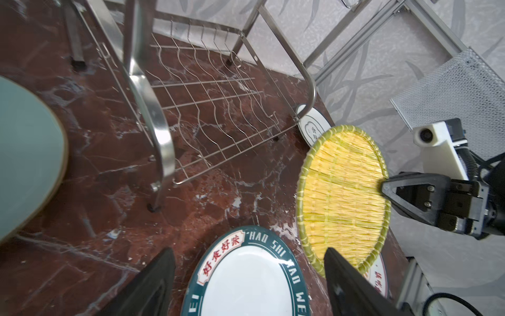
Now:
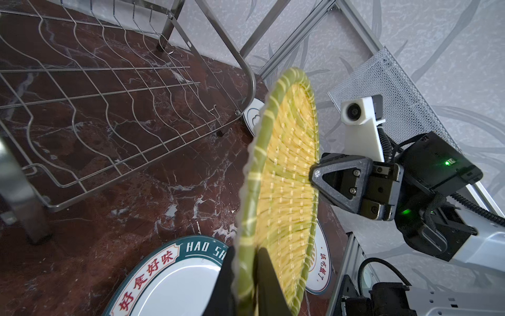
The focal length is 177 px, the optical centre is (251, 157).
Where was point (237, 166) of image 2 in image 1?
[291, 170]
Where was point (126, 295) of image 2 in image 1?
[207, 263]
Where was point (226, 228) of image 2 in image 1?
[280, 225]
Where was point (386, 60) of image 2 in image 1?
[470, 62]
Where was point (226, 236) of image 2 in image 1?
[281, 233]
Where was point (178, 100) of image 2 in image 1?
[242, 107]
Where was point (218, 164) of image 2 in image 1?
[274, 166]
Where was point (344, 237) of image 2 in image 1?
[403, 261]
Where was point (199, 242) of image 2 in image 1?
[259, 233]
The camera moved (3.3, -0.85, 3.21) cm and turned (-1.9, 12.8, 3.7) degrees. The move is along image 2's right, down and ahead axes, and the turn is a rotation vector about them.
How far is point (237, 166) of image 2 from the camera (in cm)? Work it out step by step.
In image 1: (291, 170)
Lens distortion: small
With the camera's turn undone = (291, 170) rotated by (1.9, -12.8, -3.7) degrees = (251, 163)
Parallax in x = 251 - 237 = 14 px
Pixels from centre = 251 - 251 = 0 px
Depth = (focal length × move right - pixels from centre × move ahead) / parallax = (177 × 3.3 - 0 × 3.21) / 14 = (584.1 - 0) / 14 = 584.1 / 14 = 41.7 cm
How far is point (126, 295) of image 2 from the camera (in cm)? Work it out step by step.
In image 1: (207, 263)
Lens distortion: small, but non-square pixels can throw off triangulation
Depth by eye ≈ 18.8 cm
